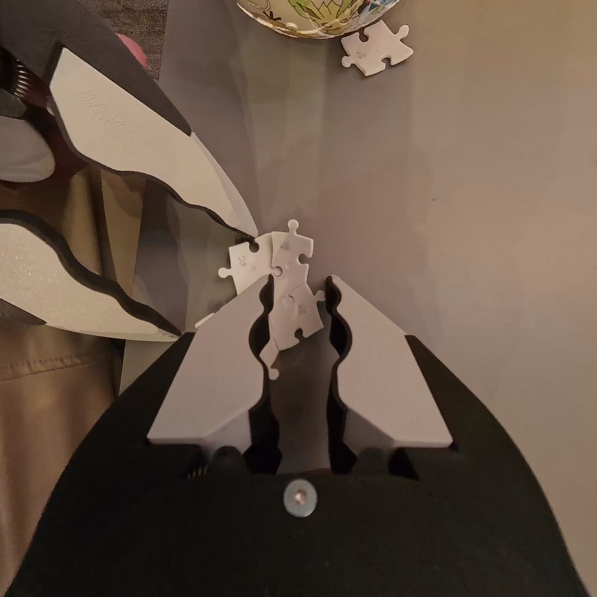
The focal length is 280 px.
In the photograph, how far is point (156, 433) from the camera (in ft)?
0.206

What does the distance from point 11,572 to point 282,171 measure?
28.7cm

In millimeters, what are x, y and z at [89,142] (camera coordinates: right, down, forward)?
(-73, -54, 99)

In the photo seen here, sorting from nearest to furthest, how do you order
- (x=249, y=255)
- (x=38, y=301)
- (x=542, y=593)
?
1. (x=542, y=593)
2. (x=38, y=301)
3. (x=249, y=255)

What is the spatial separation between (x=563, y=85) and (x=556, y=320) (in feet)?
0.421

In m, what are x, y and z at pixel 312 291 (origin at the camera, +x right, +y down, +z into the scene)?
(0.008, -0.004, 0.156)

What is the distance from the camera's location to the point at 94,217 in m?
0.180

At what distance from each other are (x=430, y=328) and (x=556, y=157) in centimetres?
11.4

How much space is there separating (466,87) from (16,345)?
0.999 feet

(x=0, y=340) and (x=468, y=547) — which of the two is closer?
(x=468, y=547)

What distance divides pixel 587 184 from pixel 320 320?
158 mm

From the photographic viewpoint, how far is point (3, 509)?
0.161 meters

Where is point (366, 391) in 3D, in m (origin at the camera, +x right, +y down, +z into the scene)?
(0.018, 0.025, 0.073)

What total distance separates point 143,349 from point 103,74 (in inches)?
4.93

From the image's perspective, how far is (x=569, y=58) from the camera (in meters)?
0.156

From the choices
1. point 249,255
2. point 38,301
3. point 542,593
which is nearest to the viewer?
point 542,593

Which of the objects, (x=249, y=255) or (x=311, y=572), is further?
(x=249, y=255)

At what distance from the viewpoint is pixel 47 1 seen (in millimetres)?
83

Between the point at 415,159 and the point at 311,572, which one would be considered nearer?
the point at 311,572

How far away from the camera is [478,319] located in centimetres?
14.7

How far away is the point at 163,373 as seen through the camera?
0.256 feet

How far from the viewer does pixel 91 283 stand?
0.384ft

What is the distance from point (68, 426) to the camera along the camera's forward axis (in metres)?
0.180
